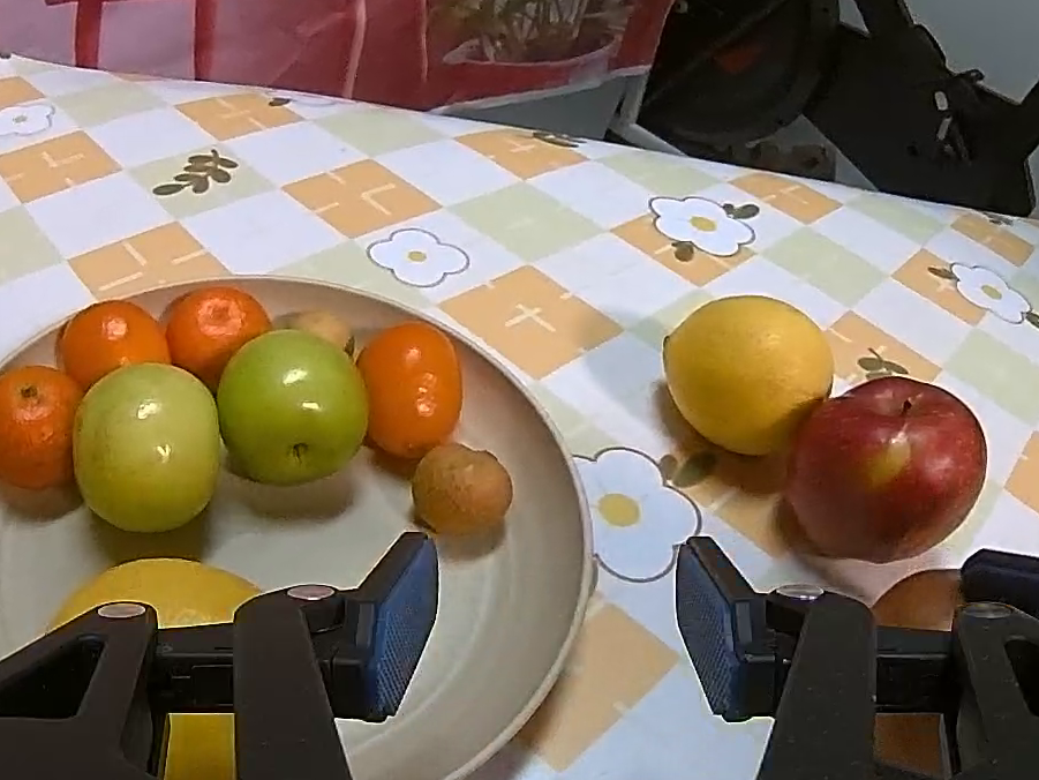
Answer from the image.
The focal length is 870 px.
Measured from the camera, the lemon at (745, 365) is 11 inches away.
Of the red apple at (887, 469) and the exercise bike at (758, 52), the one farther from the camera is the exercise bike.
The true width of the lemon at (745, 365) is 2 inches.
